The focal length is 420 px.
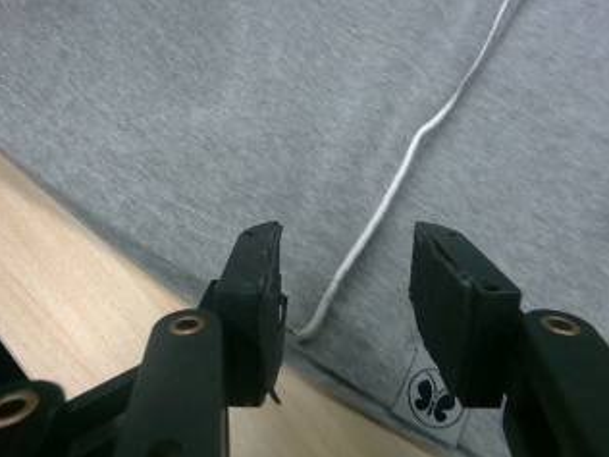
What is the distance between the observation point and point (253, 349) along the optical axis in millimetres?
72

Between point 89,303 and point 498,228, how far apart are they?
0.14 m

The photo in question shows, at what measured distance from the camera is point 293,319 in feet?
0.44

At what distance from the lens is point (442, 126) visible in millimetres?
166

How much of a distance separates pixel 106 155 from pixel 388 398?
13.4 cm

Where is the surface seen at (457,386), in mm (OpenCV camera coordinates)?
(27, 28, 72)

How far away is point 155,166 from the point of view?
16.1 cm

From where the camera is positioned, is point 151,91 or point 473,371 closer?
point 473,371

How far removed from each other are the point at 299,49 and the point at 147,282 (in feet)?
0.39

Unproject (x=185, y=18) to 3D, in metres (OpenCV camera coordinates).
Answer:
(-0.055, -0.098, 0.195)

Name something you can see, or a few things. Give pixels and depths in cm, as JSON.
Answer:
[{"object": "small butterfly label", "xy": [426, 400], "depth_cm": 12.1}]

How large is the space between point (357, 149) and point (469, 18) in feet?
0.30

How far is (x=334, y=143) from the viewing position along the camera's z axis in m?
0.16

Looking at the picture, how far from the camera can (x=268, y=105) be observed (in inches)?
6.80

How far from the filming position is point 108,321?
0.444ft

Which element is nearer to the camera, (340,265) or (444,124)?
(340,265)

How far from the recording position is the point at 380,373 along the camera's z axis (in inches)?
4.93

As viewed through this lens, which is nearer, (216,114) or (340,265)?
(340,265)
